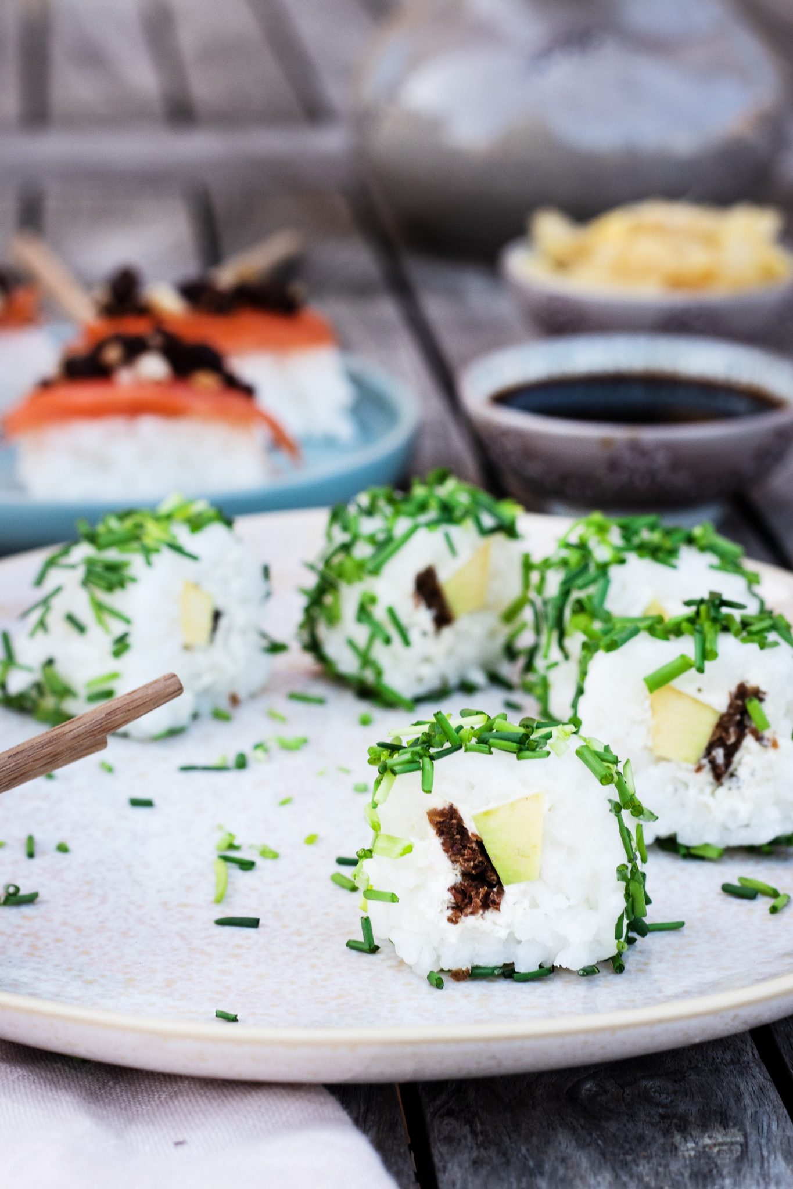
farther from camera (the sushi roll at (501, 848) vs the salmon topped sushi at (246, 339)): The salmon topped sushi
the sushi roll at (501, 848) grasp width: 4.0cm
est. distance the salmon topped sushi at (246, 339) to the sushi roll at (501, 848): 23.1cm
